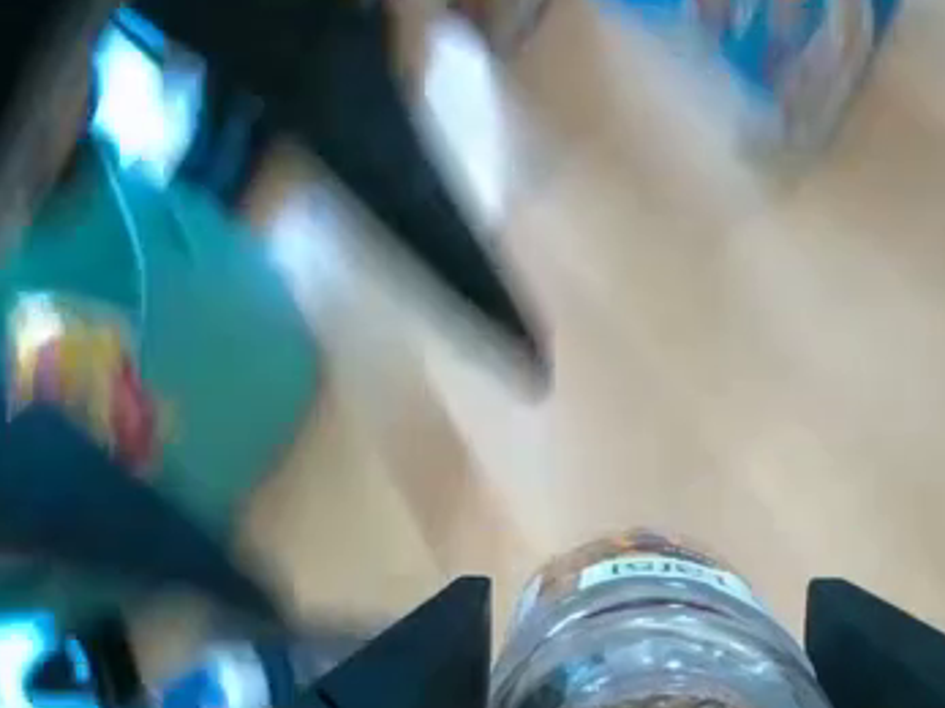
depth of the small jar at (649, 657): 7.9 centimetres
